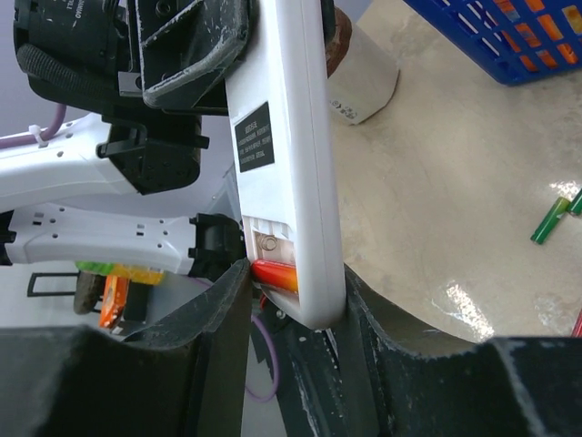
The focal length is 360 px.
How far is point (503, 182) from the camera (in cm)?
34.8
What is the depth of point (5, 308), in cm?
215.3
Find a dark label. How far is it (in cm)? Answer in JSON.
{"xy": [253, 131], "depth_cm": 11.6}
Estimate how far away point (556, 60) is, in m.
0.31
